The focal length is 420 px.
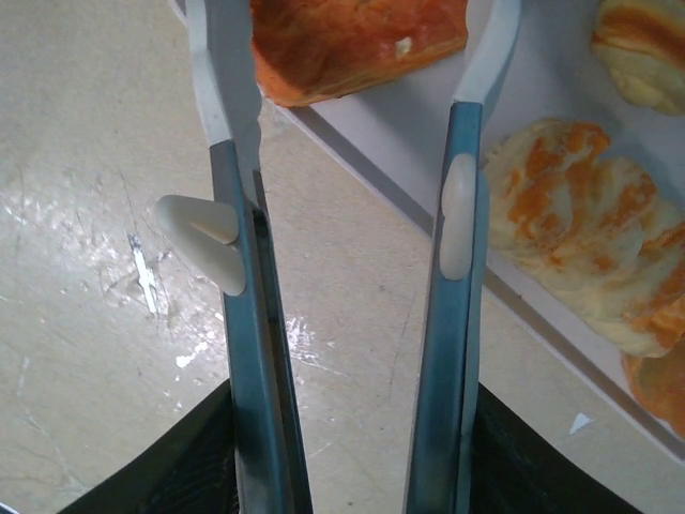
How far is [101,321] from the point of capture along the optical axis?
0.202m

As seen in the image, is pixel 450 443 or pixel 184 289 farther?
pixel 184 289

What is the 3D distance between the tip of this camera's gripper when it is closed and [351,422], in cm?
13.7

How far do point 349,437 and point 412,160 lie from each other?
0.147 metres

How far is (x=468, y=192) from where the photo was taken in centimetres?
8.2

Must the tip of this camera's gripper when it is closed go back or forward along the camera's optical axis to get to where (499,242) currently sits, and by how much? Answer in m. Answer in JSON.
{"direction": "forward", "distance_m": 0.073}

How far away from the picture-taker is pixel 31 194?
0.187m

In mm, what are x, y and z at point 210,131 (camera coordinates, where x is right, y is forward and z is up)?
(-32, 101, 30)

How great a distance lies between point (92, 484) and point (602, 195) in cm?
27.9

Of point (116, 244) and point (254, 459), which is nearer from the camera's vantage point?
point (254, 459)

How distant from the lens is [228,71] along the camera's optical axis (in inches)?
4.18

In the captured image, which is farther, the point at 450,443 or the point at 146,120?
the point at 146,120

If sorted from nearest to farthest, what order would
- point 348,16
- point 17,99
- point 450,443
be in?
point 450,443 → point 348,16 → point 17,99

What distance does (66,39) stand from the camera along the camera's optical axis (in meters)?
0.175

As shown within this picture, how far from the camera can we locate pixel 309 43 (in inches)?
5.93

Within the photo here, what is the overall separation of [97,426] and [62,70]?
171 mm

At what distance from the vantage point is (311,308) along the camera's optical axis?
20.6cm

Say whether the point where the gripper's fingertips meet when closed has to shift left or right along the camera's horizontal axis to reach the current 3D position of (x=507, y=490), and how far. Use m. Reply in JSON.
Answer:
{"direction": "right", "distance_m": 0.026}

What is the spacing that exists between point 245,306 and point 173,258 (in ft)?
0.415

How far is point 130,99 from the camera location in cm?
18.1

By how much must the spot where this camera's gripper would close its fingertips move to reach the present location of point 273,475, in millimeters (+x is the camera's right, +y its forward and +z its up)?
(-14, -17, -9)

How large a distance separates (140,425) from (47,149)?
0.462 ft

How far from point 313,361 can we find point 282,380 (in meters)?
0.129

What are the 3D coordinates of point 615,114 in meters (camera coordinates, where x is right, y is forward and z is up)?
(0.126, 0.191, 0.065)

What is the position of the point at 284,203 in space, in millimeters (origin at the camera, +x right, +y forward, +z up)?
(-27, 195, 23)

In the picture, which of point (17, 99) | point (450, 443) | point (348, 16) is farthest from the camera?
point (17, 99)

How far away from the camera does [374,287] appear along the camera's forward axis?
0.675 ft
